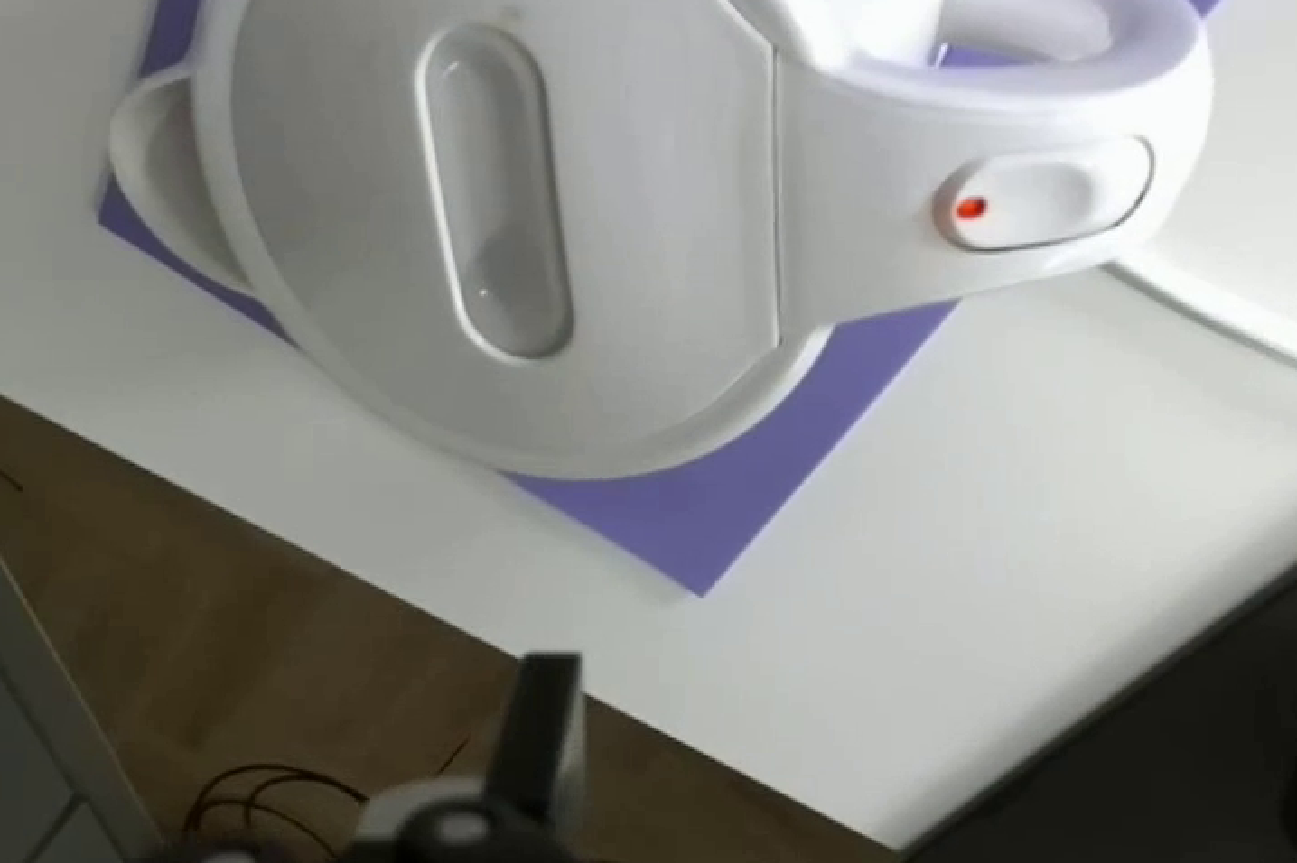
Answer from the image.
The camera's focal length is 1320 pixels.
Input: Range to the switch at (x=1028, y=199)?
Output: The switch at (x=1028, y=199) sits about 0.233 metres away.
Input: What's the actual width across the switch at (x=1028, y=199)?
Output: 0.016 metres or so.
